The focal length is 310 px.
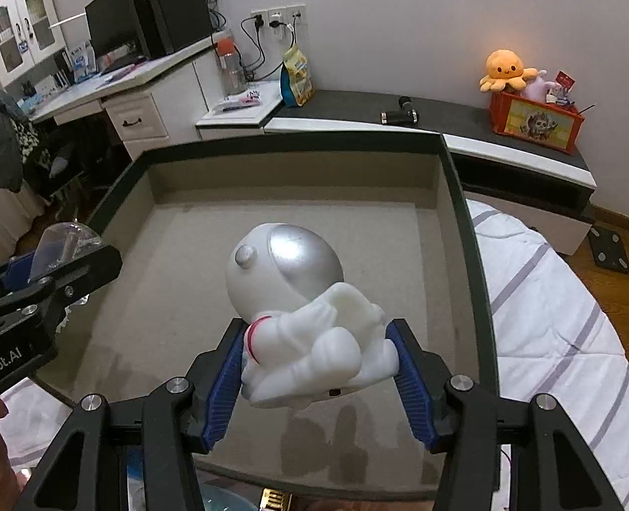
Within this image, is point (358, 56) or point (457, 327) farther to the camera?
point (358, 56)

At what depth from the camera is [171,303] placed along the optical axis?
207mm

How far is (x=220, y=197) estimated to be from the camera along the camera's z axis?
0.274m

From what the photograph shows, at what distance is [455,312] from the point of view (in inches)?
6.44

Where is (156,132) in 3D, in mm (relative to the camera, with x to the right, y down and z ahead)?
(-564, -435, 930)

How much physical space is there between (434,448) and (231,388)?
61mm

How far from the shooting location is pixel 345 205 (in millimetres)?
247

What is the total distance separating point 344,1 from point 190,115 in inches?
28.51

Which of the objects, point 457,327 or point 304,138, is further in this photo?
point 304,138

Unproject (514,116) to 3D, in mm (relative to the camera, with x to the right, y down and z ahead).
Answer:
(648, -445, 763)

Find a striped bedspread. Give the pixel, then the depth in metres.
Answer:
[552, 321], 0.158 metres

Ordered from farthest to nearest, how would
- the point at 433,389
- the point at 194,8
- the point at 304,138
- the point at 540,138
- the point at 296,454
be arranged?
the point at 194,8 → the point at 540,138 → the point at 304,138 → the point at 296,454 → the point at 433,389

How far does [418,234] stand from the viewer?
0.220m

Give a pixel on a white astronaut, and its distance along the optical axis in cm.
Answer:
(303, 316), 8.9 cm

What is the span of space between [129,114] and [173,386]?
1169 mm

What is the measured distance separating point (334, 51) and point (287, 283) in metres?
1.214

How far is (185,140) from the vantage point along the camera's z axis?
102.9 cm

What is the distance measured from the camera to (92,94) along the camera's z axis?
84.3cm

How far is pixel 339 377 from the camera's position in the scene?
85 millimetres
